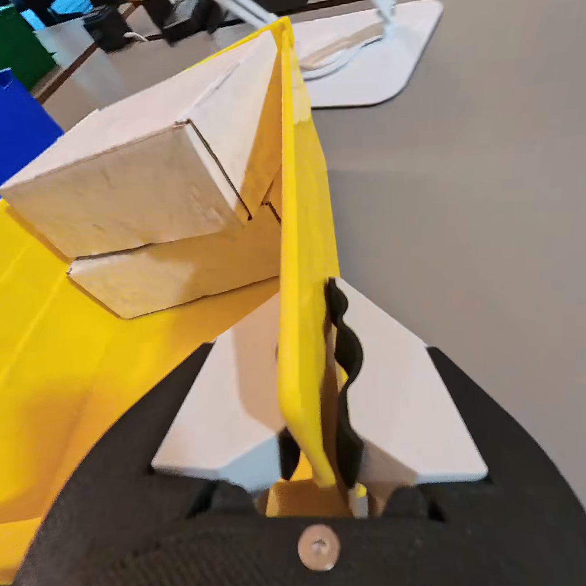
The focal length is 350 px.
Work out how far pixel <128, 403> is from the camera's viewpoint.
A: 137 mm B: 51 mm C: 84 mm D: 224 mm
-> D
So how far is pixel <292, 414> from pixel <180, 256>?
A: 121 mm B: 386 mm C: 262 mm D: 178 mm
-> D
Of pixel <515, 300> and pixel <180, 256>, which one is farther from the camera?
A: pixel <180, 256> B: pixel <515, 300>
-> A
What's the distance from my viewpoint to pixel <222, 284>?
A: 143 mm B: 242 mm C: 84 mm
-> B
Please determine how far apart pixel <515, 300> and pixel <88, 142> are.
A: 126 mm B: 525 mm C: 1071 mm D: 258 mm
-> D
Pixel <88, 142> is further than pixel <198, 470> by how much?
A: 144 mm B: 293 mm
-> A
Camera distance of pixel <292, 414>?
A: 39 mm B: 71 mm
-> B
